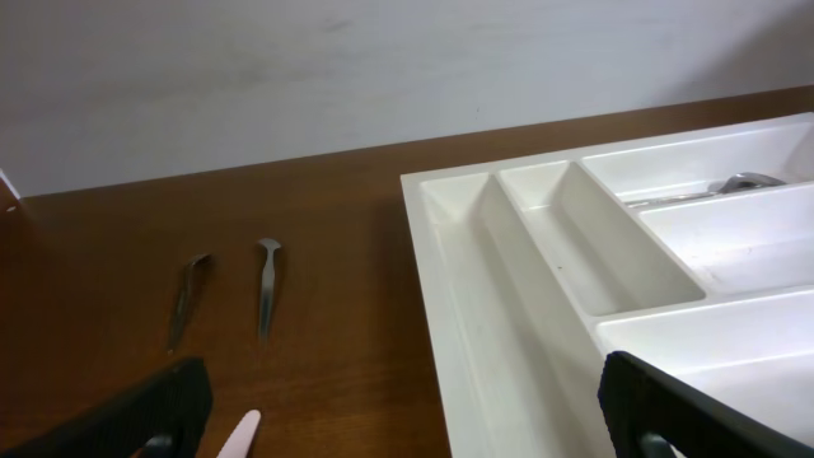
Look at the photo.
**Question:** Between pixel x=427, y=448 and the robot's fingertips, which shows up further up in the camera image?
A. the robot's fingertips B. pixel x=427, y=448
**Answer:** A.

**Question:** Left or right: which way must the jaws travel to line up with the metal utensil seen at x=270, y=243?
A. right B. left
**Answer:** B.

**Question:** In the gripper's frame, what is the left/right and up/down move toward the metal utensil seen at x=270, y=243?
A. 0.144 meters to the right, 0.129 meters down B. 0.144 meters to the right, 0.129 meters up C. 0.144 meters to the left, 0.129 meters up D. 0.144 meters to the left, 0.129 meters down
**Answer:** D.

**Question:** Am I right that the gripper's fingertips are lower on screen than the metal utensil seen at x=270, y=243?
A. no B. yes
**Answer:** B.

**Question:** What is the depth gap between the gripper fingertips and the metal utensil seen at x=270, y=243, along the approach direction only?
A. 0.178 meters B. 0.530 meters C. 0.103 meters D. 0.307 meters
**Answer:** D.

